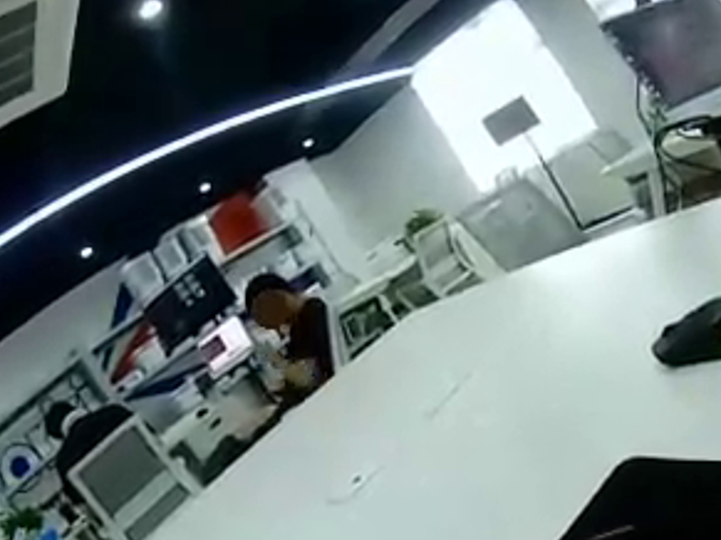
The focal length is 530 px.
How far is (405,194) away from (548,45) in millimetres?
2494

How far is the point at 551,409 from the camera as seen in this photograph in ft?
1.430

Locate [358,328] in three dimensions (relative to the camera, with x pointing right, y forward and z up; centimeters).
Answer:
(-2.2, 452.1, -50.4)

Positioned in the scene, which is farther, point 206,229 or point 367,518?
point 206,229

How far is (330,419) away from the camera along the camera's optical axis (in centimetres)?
87.9

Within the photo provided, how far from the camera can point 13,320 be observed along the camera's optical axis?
4.363 metres

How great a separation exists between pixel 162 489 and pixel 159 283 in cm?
307.0

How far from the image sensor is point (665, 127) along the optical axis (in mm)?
797

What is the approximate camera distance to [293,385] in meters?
2.227

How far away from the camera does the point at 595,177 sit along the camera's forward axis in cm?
473.3

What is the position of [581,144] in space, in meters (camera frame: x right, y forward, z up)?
(2.099, 4.769, 1.334)

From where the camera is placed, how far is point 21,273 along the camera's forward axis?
4159 millimetres

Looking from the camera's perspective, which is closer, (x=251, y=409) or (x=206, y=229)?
(x=251, y=409)

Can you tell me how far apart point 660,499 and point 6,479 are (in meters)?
5.261

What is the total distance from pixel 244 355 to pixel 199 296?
1.454ft

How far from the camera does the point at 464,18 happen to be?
5.019 meters

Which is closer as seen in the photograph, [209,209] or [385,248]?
[385,248]

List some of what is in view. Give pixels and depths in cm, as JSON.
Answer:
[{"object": "black mouse", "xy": [707, 333], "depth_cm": 34.0}, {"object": "seated person", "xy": [288, 330], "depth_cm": 238.6}, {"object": "white desk", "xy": [449, 442], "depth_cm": 50.3}]
